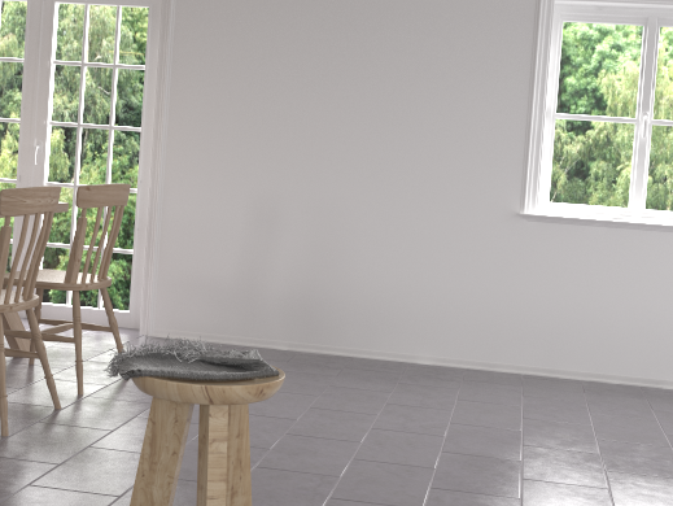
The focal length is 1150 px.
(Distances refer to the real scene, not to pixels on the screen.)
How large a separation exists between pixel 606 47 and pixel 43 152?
10.8ft

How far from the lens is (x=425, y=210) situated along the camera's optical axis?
6.23m

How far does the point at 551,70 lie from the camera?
6.24 metres

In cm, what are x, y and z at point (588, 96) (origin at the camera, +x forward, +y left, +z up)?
(625, -137, 85)

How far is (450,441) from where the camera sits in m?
4.58

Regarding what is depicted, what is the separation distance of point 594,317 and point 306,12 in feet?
7.41

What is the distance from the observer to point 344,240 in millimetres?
6315

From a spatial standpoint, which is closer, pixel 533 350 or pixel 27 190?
pixel 27 190

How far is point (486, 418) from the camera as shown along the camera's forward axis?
5.06 m

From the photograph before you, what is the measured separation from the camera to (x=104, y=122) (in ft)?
22.0

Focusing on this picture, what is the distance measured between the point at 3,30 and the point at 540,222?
11.0ft

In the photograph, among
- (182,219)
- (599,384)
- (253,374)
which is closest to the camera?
(253,374)

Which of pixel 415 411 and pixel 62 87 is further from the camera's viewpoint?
pixel 62 87

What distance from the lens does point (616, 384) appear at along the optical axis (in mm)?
6099

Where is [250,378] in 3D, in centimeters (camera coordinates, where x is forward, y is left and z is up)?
(315, 23, -34)

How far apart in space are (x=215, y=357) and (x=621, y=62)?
374 cm

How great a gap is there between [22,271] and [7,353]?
447 millimetres

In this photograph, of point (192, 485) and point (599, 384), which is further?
point (599, 384)

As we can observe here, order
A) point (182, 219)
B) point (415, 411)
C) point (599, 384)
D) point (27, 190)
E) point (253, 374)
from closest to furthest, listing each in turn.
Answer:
point (253, 374)
point (27, 190)
point (415, 411)
point (599, 384)
point (182, 219)

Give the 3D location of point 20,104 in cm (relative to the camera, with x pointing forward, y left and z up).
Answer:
(679, 188, 88)

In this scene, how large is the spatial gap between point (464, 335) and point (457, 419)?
1.30 m

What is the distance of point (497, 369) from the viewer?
245 inches

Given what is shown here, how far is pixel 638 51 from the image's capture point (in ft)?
20.3
